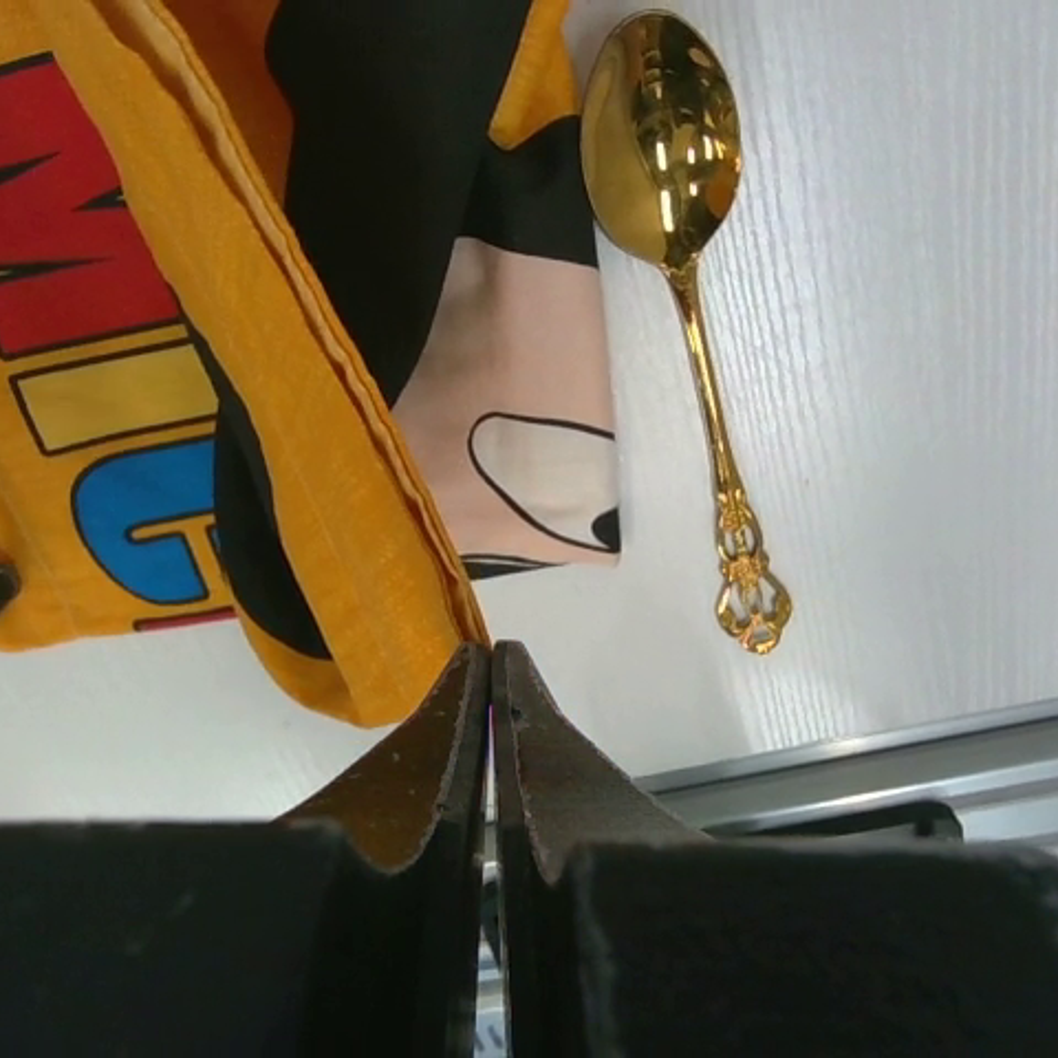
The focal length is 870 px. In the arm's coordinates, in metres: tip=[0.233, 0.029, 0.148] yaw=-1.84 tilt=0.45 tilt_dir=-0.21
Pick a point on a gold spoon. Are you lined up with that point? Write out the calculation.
Gold spoon: at (660, 133)
Going straight down, the gripper lands at: (507, 424)
Offset right in the image ≈ 0.037 m
Offset up in the image ≈ 0.083 m
Image right, in the arm's axes = (cos(yaw), sin(yaw)) = (cos(-1.84), sin(-1.84)) = (-0.266, -0.964)
Image up, in the arm's axes = (-sin(yaw), cos(yaw)) = (0.964, -0.266)
Move = offset right × image right + offset up × image up = 0.037 × (-0.266, -0.964) + 0.083 × (0.964, -0.266) = (0.070, -0.058) m
New position = tip + move = (0.233, 0.029) + (0.070, -0.058) = (0.303, -0.029) m
Length of the move = √(0.070² + (-0.058)²) = 0.091 m
Lined up (within 0.02 m)? 0.091 ≥ 0.02, so no
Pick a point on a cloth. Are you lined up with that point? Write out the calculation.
Cloth: at (42, 241)
Going straight down, the gripper lands at: (507, 424)
Offset right in the image ≈ -0.135 m
Offset up in the image ≈ 0.054 m
Image right, in the arm's axes = (cos(yaw), sin(yaw)) = (cos(-1.84), sin(-1.84)) = (-0.266, -0.964)
Image up, in the arm's axes = (-sin(yaw), cos(yaw)) = (0.964, -0.266)
Move = offset right × image right + offset up × image up = -0.135 × (-0.266, -0.964) + 0.054 × (0.964, -0.266) = (0.088, 0.116) m
New position = tip + move = (0.233, 0.029) + (0.088, 0.116) = (0.321, 0.145) m
Length of the move = √(0.088² + 0.116²) = 0.146 m
Lined up (within 0.02 m)? 0.146 ≥ 0.02, so no
